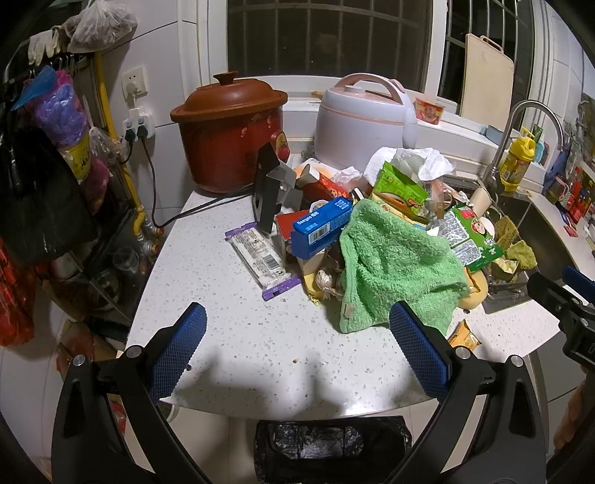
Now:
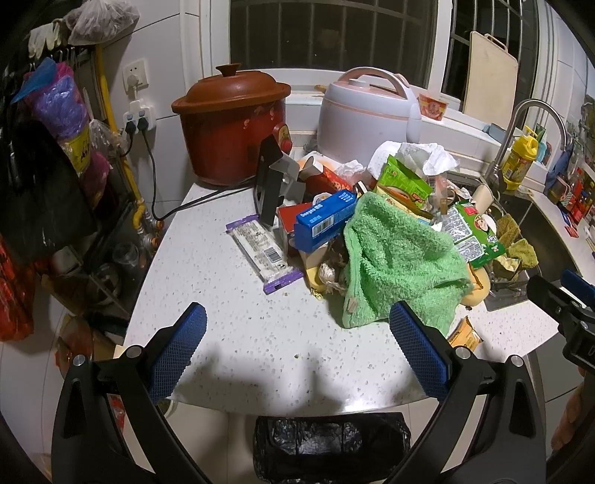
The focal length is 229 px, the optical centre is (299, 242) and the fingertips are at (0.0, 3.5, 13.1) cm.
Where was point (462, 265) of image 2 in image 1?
[459, 269]
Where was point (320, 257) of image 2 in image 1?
[317, 264]
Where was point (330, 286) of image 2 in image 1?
[328, 292]
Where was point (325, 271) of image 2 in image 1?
[322, 278]
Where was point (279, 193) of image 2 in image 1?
[277, 200]
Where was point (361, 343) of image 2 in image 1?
[358, 347]
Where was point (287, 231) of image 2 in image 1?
[285, 239]
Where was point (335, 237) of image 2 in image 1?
[332, 244]
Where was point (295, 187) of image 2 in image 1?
[292, 195]
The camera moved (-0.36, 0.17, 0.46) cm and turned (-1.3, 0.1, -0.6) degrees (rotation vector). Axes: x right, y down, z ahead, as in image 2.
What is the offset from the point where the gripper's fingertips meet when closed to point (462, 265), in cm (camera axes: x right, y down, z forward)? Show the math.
In image 1: (459, 269)
Lens distortion: too large to triangulate
Estimated depth ~ 23.0 cm
Right of the camera ~ 20.2 cm
Down from the camera ~ 2.9 cm
Offset = (right, down, depth) - fingertips = (20.2, 2.9, 23.0) - (0.0, 3.5, 13.1) = (20.2, -0.6, 9.9) cm
Between the fingers? no
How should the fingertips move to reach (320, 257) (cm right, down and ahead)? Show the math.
In image 1: (317, 264)
Lens distortion: small
Corrected for the turn = (317, 264) rotated by (1.3, -0.1, 0.6) degrees = (316, 259)
Disparity in x = 316 - 320 = -4 px, too small to triangulate
Estimated depth ~ 27.1 cm
Right of the camera = (x - centre x) * depth / focal length = (320 - 299) * 27.1 / 229 = 2.5 cm
Down from the camera = (y - centre y) * depth / focal length = (257 - 242) * 27.1 / 229 = 1.8 cm
Offset = (right, down, depth) - fingertips = (2.5, 1.8, 27.1) - (0.0, 3.5, 13.1) = (2.5, -1.7, 14.0) cm
Between the fingers? no
